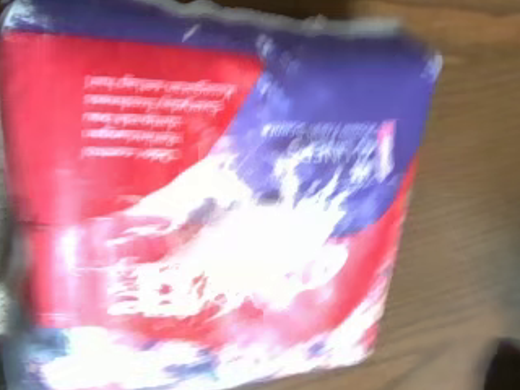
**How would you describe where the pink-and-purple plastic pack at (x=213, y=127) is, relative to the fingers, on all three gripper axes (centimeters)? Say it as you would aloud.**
left: one centimetre; up: two centimetres; forward: six centimetres

